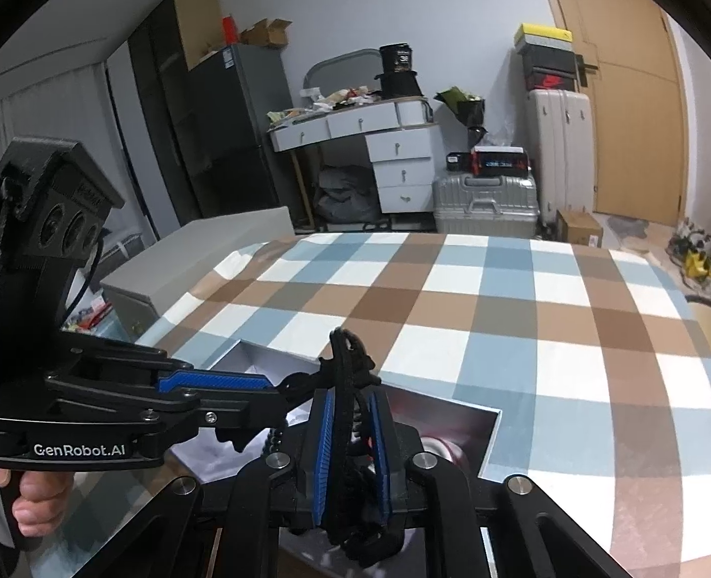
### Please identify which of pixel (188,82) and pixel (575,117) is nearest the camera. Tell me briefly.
Looking at pixel (188,82) and pixel (575,117), the camera sits closer to pixel (575,117).

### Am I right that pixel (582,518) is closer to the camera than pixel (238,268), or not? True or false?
True

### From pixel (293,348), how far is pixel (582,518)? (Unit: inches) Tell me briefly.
The Euclidean distance from pixel (293,348) to pixel (582,518) measures 11.1 in.

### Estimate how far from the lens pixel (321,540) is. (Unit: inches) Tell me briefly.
Pixel (321,540) is at a depth of 5.2 in.

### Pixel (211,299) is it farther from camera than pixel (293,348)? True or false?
True

